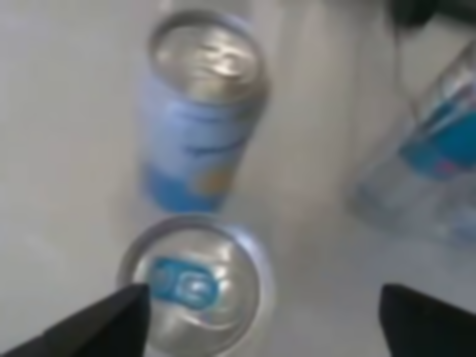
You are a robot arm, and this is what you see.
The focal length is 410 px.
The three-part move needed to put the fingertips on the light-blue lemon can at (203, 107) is 0.9 in to the left, 1.8 in up and 3.3 in forward.
